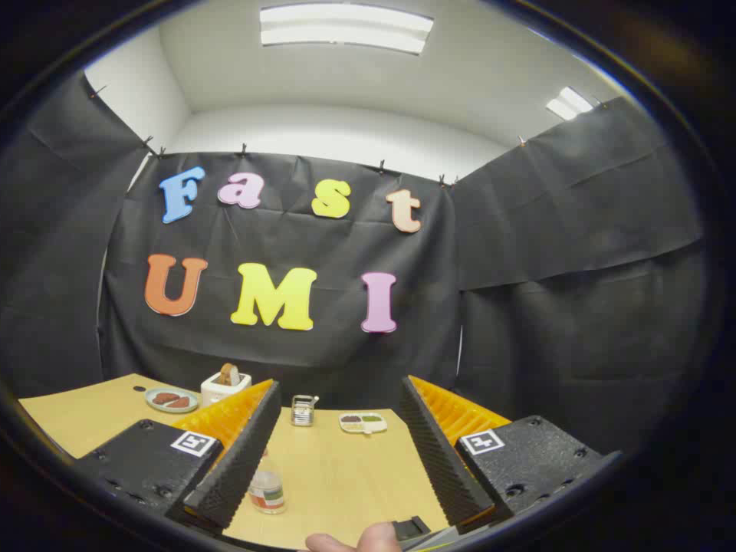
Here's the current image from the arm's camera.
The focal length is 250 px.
Q: Say the depth of the small metal rack @ 303,411.
A: Approximately 26.7in.
Q: In the actual world, the surface at 448,413 is how far from the surface at 465,113?
A: Straight line: 108.6in.
Q: Roughly how far is the wooden table @ 339,468 from the white divided dish @ 363,422 in the actual scene?
A: About 10.9in apart.
